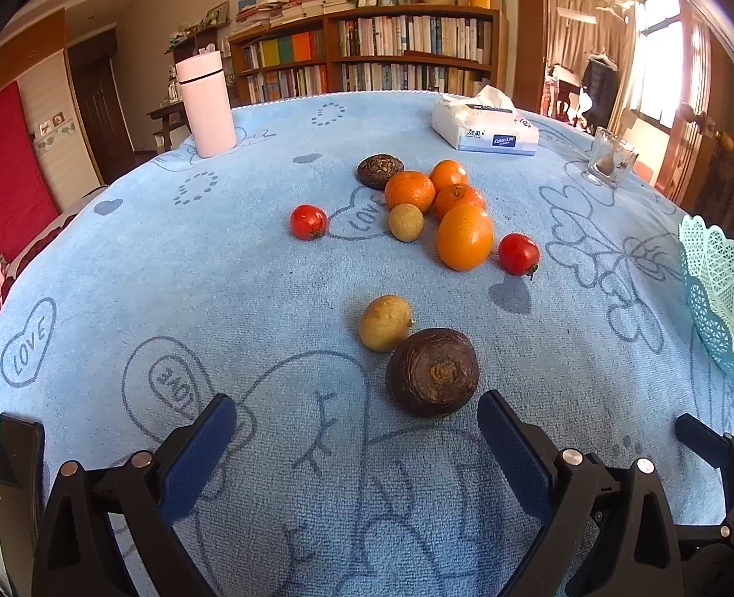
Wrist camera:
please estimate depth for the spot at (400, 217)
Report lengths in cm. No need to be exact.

20 centimetres

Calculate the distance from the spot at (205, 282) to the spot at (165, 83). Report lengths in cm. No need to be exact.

383 centimetres

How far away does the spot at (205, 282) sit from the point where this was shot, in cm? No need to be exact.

19 centimetres

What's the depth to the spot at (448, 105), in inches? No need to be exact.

12 inches

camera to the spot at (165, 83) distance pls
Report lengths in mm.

2172 millimetres

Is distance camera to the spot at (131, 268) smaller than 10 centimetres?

No

